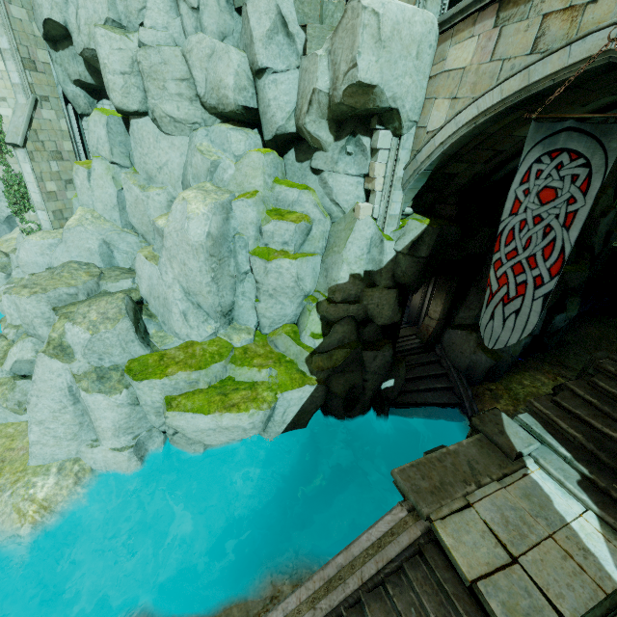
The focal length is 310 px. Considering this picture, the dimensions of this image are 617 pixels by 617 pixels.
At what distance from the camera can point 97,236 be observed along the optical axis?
13.3 metres

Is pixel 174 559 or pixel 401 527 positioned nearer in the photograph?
pixel 401 527

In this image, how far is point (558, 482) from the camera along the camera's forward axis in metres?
5.53

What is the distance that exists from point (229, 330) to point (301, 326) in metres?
2.77

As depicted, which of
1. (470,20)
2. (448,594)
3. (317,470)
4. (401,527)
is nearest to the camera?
(448,594)

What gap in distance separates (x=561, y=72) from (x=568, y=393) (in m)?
6.43

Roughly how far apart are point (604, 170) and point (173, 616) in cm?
1306

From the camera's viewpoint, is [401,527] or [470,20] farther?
[470,20]

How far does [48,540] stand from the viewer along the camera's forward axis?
8.80 m

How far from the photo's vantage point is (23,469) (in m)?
9.74

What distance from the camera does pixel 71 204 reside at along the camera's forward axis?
15039 mm

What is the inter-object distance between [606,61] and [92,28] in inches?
603

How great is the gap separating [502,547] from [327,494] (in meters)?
6.92

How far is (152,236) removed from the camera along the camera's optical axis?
1378 centimetres

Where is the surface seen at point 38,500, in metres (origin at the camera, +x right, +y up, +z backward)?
(-7.97, -5.67, -9.09)

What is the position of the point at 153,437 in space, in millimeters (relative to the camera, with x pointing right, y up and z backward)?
(-5517, -4589, -11000)

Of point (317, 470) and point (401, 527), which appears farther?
point (317, 470)

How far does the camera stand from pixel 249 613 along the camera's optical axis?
7.22 meters

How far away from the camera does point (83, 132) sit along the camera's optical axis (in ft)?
47.6

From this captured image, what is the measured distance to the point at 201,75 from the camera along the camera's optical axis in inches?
416

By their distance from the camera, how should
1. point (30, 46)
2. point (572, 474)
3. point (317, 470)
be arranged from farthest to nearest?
point (30, 46) → point (317, 470) → point (572, 474)

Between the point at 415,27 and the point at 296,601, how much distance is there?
1213 cm

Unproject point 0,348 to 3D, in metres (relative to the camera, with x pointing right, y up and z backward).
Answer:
(-12.17, -1.58, -12.19)
